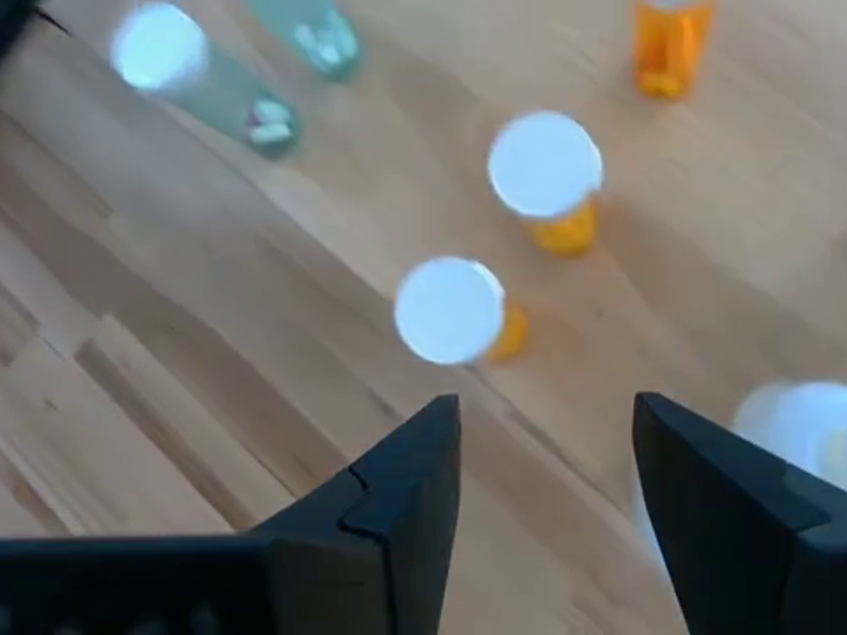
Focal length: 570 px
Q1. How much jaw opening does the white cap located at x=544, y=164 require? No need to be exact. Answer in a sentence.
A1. I'd say 1 inch.

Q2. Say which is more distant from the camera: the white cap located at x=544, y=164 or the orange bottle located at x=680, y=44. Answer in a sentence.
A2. The orange bottle, it's more distant.

